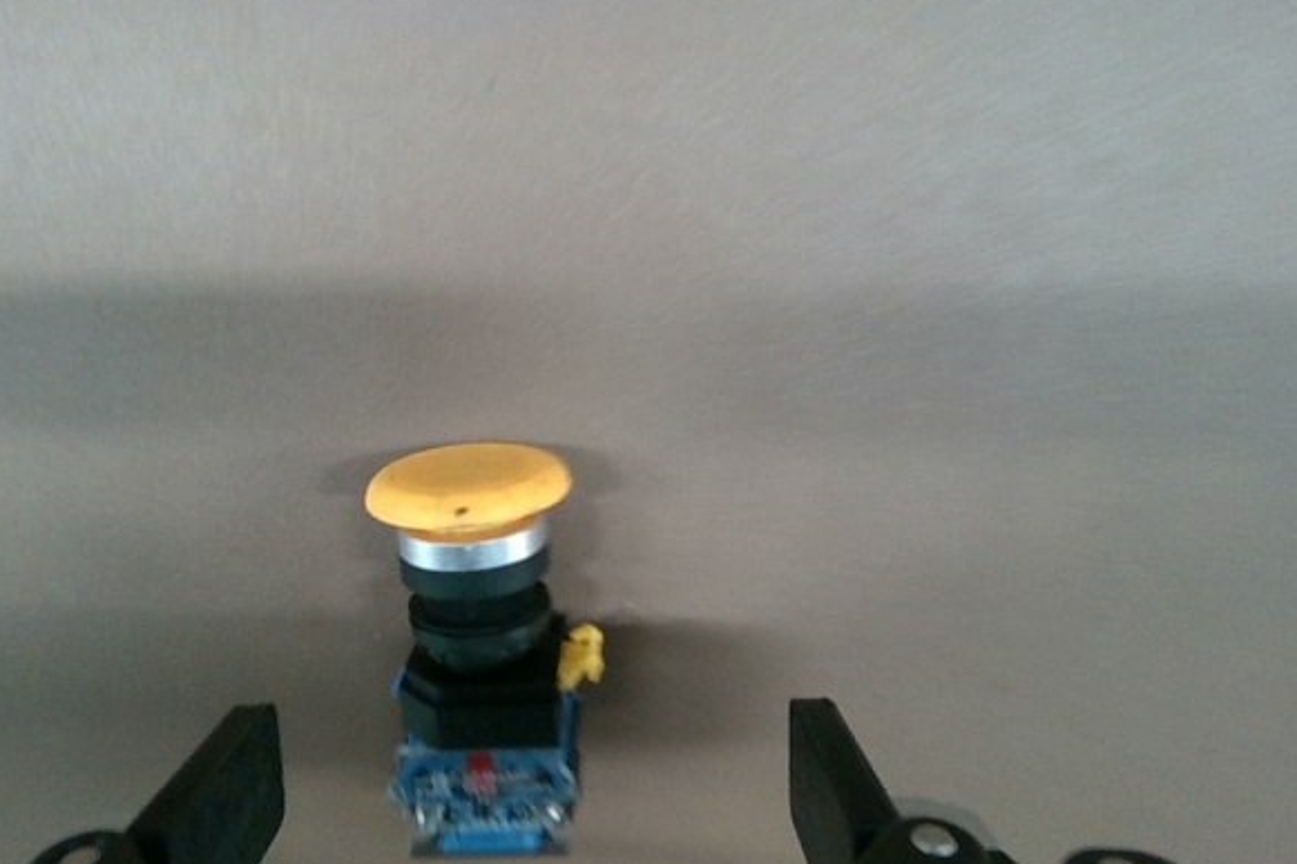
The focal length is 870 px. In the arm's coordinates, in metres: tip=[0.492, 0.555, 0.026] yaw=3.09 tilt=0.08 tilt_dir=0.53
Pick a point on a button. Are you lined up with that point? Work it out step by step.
Button: at (472, 641)
Spot straight below the gripper: (535, 711)
Gap right in the image ~ -0.012 m
Gap up in the image ~ 0.014 m
Image right, in the arm's axes = (cos(yaw), sin(yaw)) = (cos(3.09), sin(3.09)) = (-0.999, 0.052)
Image up, in the arm's axes = (-sin(yaw), cos(yaw)) = (-0.052, -0.999)
Move = gap right * image right + gap up * image up = -0.012 * (-0.999, 0.052) + 0.014 * (-0.052, -0.999) = (0.011, -0.015) m
Goal = tip + move = (0.492, 0.555) + (0.011, -0.015) = (0.503, 0.540) m
Length of the move = sqrt(0.011**2 + (-0.015)**2) = 0.019 m
Lined up (within 0.02 m)? 0.019 < 0.02, so yes
